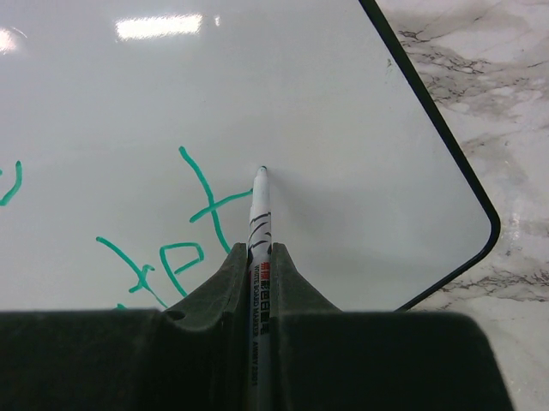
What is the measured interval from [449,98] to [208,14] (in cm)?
19.3

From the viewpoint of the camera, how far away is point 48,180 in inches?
6.55

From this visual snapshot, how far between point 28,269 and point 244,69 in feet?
0.529

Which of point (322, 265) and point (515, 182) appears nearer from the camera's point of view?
point (322, 265)

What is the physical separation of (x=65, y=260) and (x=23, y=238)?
2.3 cm

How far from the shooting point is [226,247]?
0.196 metres

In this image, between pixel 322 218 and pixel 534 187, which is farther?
pixel 534 187

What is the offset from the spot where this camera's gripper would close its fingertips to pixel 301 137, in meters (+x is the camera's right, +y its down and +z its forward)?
(0.019, -0.055, 0.022)

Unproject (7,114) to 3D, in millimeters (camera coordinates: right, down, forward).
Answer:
(-123, -43, 152)

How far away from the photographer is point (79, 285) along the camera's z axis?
0.639 ft

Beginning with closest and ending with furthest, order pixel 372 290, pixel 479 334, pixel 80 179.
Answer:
pixel 479 334
pixel 80 179
pixel 372 290

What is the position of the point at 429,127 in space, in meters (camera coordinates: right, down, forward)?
(0.081, -0.043, 0.177)

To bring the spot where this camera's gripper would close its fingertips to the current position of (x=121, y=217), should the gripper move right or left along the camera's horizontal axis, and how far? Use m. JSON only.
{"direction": "left", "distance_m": 0.077}

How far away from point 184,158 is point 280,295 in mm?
106

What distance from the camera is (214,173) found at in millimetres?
175

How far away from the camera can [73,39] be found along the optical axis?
145mm

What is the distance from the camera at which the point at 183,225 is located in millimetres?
186

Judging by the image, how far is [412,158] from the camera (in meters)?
0.184

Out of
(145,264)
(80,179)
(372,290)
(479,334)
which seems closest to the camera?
(479,334)

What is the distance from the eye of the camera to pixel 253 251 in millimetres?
134

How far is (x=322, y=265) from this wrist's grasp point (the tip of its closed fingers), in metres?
0.072

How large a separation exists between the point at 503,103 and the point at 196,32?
224 millimetres

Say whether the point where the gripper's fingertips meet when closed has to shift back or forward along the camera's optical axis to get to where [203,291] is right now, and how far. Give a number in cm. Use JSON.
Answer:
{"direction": "back", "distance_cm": 5.7}

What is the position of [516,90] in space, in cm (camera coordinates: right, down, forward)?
(17.4, -8.5, 24.2)

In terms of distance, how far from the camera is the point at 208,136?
0.546ft

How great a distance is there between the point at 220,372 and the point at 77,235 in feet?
0.501
